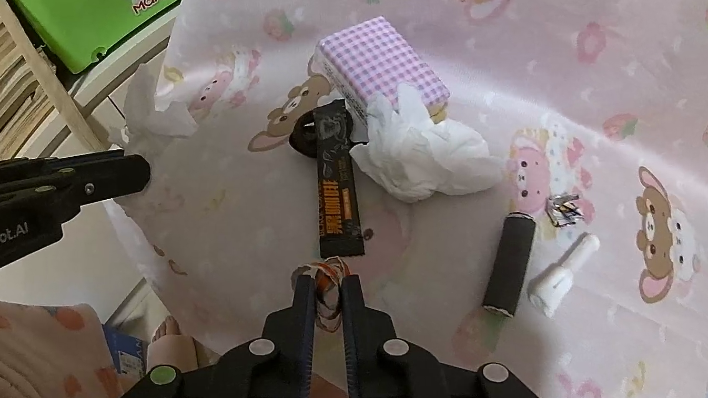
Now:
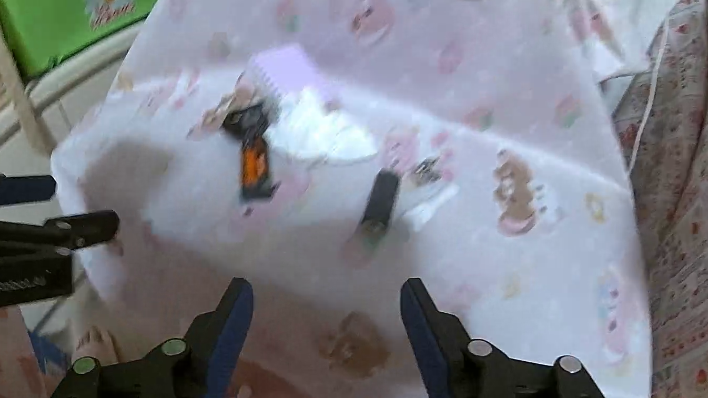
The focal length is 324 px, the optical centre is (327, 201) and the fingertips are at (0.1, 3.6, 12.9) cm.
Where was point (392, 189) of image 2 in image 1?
[525, 249]
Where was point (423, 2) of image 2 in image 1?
out of view
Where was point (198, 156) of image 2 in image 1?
[264, 178]
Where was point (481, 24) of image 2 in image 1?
[630, 0]
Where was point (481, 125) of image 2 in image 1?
[620, 133]
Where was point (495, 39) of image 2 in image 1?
[647, 23]
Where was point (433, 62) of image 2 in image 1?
[568, 47]
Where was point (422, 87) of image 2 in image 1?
[554, 78]
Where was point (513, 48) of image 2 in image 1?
[669, 40]
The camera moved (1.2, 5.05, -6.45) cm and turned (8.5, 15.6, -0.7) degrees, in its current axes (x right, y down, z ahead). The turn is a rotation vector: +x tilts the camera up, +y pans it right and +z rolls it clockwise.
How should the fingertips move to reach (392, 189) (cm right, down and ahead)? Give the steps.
In image 1: (525, 249)
Lens distortion: noticeable, but triangulation still works here
Corrected for the turn = (525, 249) rotated by (-8.5, -15.6, 0.7) degrees = (422, 293)
Shift in y = 293 - 189 = 104 px
Pixels from centre = 293 - 201 = 92 px
Depth = (focal length · move down - pixels from centre · move ahead) / shift = (324 · 5.05 - 92 · (-6.45)) / 104 = (1636.2 - (-593.4)) / 104 = 2229.6 / 104 = 21.4 cm
Right of the camera = (x - centre x) · depth / focal length = (392 - 327) · 21.4 / 324 = 4.3 cm
Down from the camera = (y - centre y) · depth / focal length = (189 - 201) · 21.4 / 324 = -0.8 cm
Offset = (right, down, depth) - fingertips = (4.3, -0.8, 21.4) - (0.1, 3.6, 12.9) = (4.2, -4.4, 8.5) cm
Would the fingertips close on that exact spot? no
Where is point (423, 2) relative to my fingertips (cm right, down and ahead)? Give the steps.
In image 1: out of view, so can't triangulate
Depth by eye ≈ 21.4 cm
Right of the camera ≈ 7.6 cm
Down from the camera ≈ -15.7 cm
Offset = (right, down, depth) - fingertips = (7.6, -15.7, 21.4) - (0.1, 3.6, 12.9) = (7.5, -19.3, 8.5) cm
Would the fingertips close on that exact spot? no
